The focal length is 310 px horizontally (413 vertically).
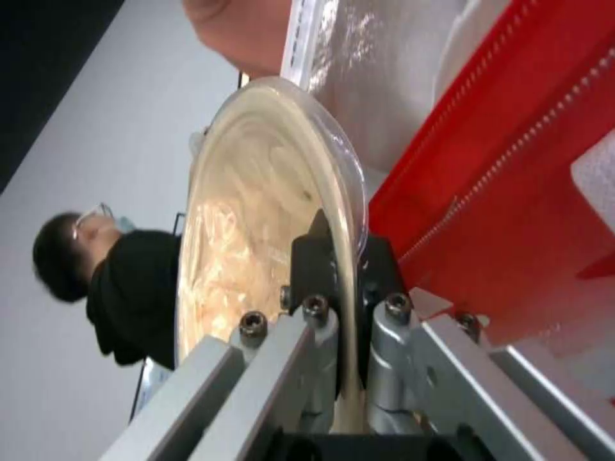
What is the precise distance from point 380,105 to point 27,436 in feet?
9.623

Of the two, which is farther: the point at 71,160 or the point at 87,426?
the point at 71,160

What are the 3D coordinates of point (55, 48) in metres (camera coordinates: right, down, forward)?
(-2.796, -1.541, 3.450)

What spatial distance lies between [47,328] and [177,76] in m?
2.281

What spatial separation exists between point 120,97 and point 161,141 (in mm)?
773

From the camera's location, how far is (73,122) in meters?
3.328

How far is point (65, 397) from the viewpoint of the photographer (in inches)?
87.99

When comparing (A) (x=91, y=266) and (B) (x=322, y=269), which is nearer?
(B) (x=322, y=269)

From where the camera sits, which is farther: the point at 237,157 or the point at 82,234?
the point at 82,234

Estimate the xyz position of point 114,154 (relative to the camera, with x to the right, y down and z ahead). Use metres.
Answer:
(-1.967, -0.599, 3.178)

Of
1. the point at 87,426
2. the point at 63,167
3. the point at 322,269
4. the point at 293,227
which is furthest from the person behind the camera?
the point at 63,167

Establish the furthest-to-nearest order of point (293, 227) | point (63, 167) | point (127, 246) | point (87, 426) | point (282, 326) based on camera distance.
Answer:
point (63, 167) → point (87, 426) → point (127, 246) → point (293, 227) → point (282, 326)

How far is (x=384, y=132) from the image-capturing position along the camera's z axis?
365 mm

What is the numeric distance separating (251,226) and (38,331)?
9.899 feet

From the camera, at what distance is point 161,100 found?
3440 millimetres

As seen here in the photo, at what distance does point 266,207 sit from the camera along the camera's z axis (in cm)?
17.5

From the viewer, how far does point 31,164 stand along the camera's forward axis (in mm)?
3104

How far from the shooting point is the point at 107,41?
12.316 feet

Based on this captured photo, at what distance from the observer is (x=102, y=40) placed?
3754 millimetres

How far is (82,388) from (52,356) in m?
0.320

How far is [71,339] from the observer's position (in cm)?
236.1

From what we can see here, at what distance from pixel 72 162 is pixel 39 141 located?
0.452 meters

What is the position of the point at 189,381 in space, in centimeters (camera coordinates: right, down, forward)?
(-2.8, 2.7, 7.4)
